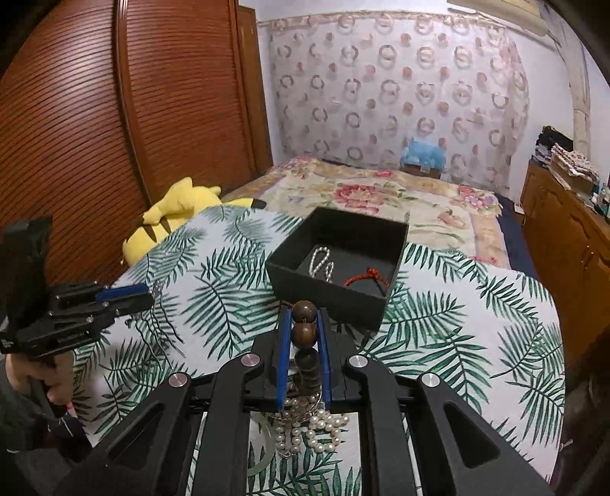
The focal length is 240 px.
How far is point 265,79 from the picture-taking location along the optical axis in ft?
5.905

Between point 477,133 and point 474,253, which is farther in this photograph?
point 477,133

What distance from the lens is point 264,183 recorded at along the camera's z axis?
120.7cm

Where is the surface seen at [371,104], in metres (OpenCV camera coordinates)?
(0.568, -1.277, 1.608)

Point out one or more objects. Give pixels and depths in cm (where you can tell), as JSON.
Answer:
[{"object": "red cord bracelet", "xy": [366, 279]}, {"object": "ribbed wooden wardrobe door", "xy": [114, 134]}, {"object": "silver chain", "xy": [322, 263]}, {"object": "floral bedspread", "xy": [381, 195], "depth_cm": 109.5}, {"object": "open black box", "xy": [336, 301], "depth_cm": 22.2}]

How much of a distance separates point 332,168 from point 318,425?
1.421m

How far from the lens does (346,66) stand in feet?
4.809

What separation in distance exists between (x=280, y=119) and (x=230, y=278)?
2.242 meters

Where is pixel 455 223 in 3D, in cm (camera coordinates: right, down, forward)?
(65.7, -14.9, 85.9)

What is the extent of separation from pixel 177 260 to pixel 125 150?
0.737 m

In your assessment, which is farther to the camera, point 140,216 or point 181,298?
point 140,216

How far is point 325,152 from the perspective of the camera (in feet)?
6.830

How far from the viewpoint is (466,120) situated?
1289 mm

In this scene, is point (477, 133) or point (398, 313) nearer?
point (398, 313)

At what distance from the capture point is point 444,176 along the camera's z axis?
164.9 cm

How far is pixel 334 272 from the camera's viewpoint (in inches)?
11.74

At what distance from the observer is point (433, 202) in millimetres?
1003

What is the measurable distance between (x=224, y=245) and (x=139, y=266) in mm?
173
